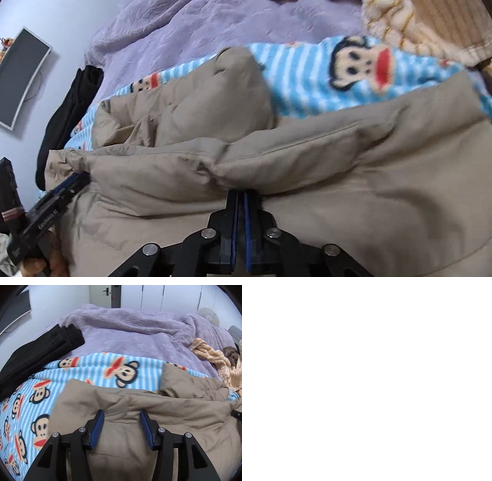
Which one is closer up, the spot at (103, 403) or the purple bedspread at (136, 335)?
spot at (103, 403)
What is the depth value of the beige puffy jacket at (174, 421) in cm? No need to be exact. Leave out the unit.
12
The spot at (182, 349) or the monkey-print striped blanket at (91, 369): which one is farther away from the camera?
spot at (182, 349)
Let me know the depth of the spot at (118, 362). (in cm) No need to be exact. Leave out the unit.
22
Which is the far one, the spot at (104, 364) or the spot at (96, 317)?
spot at (96, 317)
